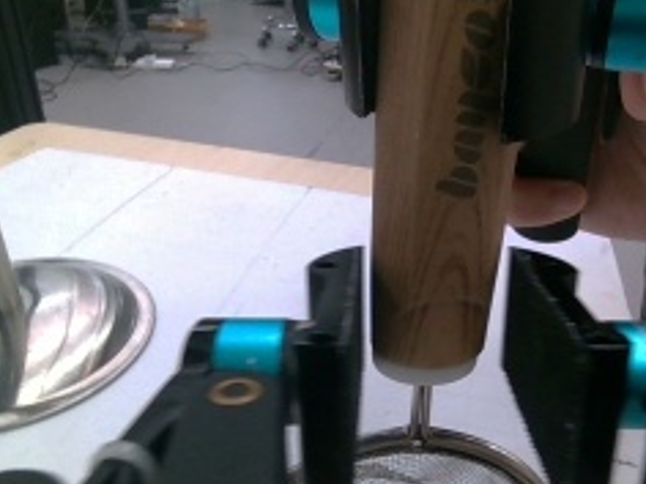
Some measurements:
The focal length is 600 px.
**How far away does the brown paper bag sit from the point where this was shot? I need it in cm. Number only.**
no brown paper bag in view

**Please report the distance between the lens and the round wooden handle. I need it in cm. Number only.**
7.9

